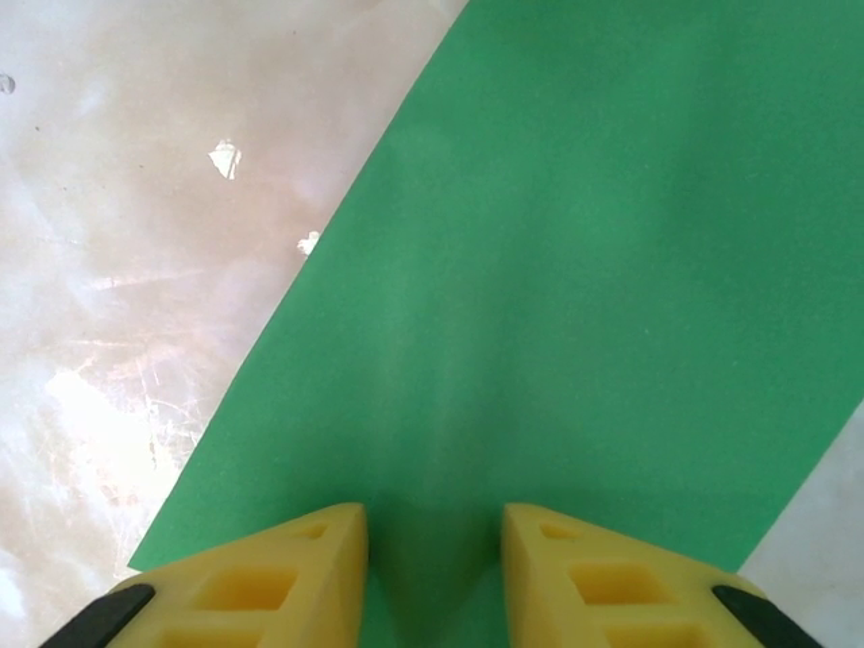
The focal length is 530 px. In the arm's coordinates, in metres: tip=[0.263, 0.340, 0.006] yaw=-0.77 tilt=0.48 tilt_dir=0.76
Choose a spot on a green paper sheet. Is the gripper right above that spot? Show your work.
Green paper sheet: at (577, 297)
Where the gripper would land: (435, 528)
Error right in the picture: about 0.025 m
Error up in the picture: about 0.041 m
Picture right, in the arm's axes = (cos(yaw), sin(yaw)) = (cos(-0.77), sin(-0.77)) = (0.718, -0.696)
Picture up, in the arm's axes = (-sin(yaw), cos(yaw)) = (0.696, 0.718)
Move = error right * picture right + error up * picture up = 0.025 * (0.718, -0.696) + 0.041 * (0.696, 0.718) = (0.046, 0.012) m
Goal = tip + move = (0.263, 0.340) + (0.046, 0.012) = (0.309, 0.352) m
Distance to move = sqrt(0.046^2 + 0.012^2) = 0.048 m
Lined up (within 0.02 m)? 0.048 >= 0.02, so no
